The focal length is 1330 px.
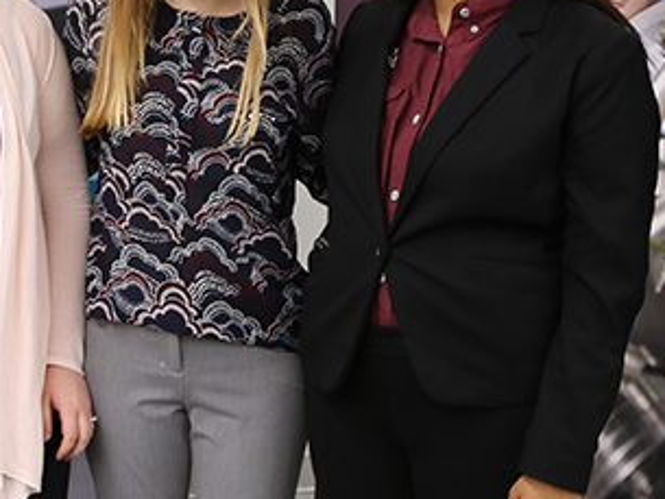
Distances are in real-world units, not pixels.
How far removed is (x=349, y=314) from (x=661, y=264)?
5.67 feet

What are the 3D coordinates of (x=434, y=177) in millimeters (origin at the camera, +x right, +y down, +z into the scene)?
(134, -98, 1823)

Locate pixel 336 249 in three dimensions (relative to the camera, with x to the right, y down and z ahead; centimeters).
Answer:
(0, 0, 194)

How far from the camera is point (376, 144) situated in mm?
1893

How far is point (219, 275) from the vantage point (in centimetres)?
198

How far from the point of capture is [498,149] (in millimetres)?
1792

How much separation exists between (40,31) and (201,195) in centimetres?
36

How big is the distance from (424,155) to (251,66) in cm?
31

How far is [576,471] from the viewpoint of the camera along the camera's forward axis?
183cm

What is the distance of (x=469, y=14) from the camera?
188 cm

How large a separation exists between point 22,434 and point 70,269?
0.26 m

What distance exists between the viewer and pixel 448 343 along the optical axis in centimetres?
185

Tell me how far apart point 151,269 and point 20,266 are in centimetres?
20

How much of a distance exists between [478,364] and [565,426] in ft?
0.44

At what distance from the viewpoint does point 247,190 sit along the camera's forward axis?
1980 millimetres

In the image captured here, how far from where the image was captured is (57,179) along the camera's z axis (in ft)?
6.56

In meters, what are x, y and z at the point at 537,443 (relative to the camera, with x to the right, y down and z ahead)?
(0.26, 0.25, 1.84)

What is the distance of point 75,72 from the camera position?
81.7 inches
